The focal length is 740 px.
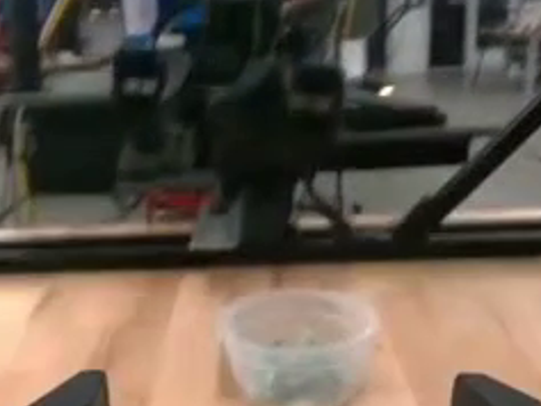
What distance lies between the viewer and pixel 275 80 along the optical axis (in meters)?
0.575

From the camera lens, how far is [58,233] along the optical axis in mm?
817

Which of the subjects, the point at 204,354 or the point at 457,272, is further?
the point at 457,272

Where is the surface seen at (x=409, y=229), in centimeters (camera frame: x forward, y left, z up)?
(76.5, -14.0, -2.8)

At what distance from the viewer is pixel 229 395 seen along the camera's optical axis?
494mm

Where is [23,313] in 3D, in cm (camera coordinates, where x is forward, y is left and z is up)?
(64.0, 22.1, -9.9)

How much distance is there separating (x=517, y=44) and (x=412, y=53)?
52.7 cm

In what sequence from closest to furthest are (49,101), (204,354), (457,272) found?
(204,354) → (457,272) → (49,101)

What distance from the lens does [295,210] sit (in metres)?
0.769

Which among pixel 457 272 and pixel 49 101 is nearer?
pixel 457 272

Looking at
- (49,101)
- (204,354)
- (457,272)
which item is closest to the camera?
(204,354)

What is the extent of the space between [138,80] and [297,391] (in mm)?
283

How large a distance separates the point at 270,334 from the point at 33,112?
2.333 feet

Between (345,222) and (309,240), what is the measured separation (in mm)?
47

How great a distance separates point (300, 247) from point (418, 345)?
21.2 cm

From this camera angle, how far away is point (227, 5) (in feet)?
1.927

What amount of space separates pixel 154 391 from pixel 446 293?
11.80 inches

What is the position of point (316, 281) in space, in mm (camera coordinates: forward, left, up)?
(713, -42, -77)

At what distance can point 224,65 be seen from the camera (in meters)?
0.593

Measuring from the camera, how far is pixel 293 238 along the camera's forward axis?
29.92 inches

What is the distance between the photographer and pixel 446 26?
3886 millimetres

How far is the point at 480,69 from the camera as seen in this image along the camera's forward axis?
3.940m
